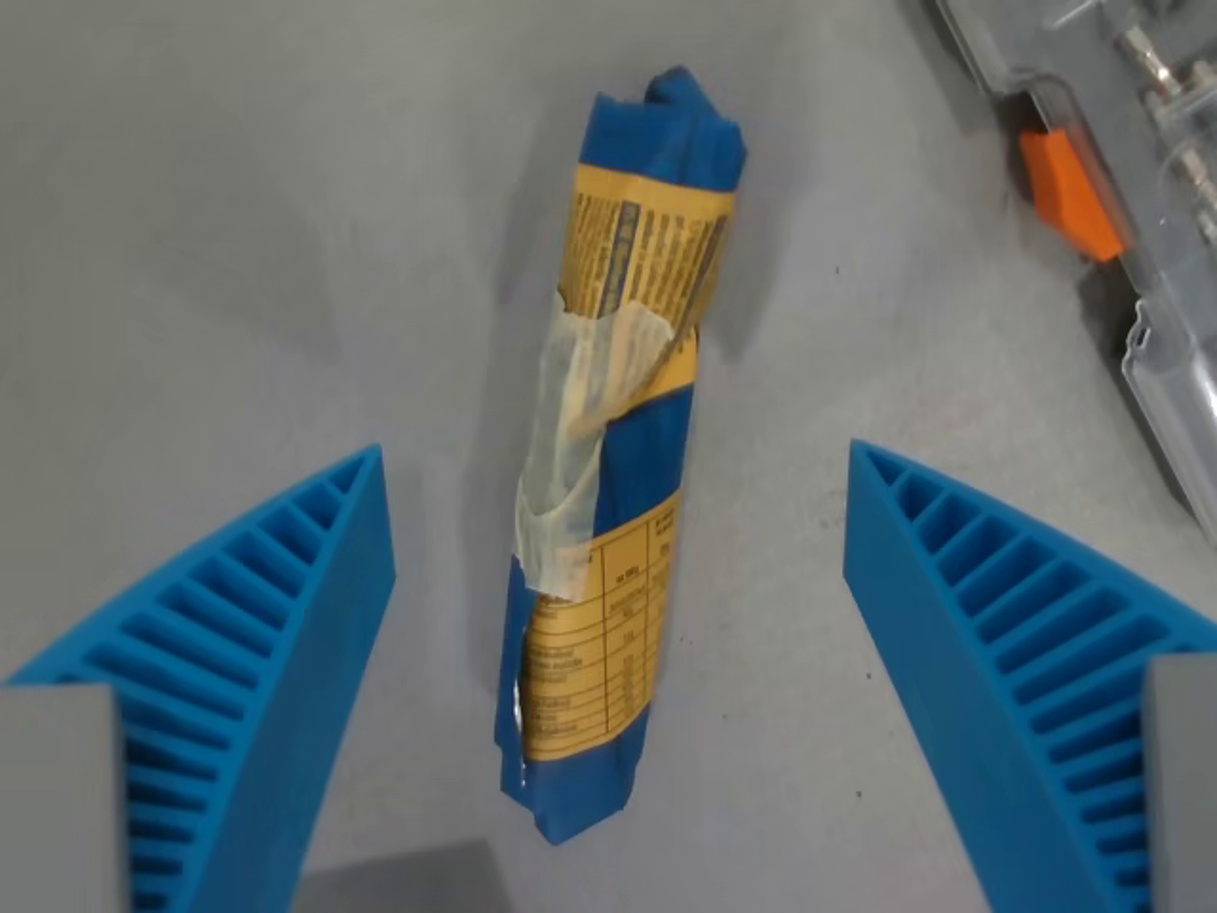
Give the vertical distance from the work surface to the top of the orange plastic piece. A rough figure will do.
It reaches 2 centimeters.
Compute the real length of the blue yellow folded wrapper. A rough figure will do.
About 15 centimeters.
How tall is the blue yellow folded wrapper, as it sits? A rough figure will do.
I'd say 4 centimeters.
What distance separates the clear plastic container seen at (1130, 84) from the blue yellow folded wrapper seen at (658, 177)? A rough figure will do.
roughly 8 centimeters
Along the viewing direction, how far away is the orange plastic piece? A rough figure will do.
It's 21 centimeters away.
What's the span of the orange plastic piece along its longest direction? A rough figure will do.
3 centimeters.
